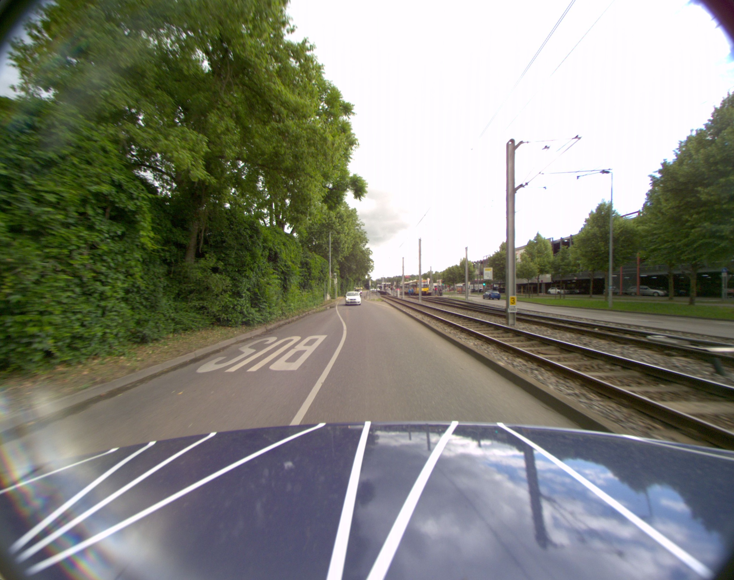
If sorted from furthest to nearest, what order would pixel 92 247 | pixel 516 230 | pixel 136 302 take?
pixel 516 230 > pixel 136 302 > pixel 92 247

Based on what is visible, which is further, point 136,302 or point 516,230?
point 516,230

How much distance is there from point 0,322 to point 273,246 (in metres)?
8.80

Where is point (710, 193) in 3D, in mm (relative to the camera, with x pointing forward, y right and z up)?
(14432, 19124, 5550)

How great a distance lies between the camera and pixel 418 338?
845 cm

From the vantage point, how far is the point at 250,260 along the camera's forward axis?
10.0 meters

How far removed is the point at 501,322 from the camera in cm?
1198

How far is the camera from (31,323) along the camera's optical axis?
4.01 m

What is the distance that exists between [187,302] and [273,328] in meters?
3.62

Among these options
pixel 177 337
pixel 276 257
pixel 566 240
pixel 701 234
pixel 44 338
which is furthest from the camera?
pixel 566 240

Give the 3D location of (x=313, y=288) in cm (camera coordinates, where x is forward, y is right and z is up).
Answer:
(2293, -490, 41)

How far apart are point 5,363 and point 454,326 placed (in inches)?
417

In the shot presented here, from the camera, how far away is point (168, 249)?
808 cm

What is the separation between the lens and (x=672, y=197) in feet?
54.2

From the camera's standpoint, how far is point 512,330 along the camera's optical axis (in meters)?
9.87

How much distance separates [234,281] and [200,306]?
4.63ft

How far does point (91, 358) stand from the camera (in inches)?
189

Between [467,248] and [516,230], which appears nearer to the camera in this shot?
[516,230]

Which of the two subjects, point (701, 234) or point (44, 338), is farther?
point (701, 234)

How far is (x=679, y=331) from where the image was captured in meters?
9.70

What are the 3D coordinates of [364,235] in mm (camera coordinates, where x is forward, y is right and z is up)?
(64621, -964, 14426)

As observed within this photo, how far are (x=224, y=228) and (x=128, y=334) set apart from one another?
15.1 feet

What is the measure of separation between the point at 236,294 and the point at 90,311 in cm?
480
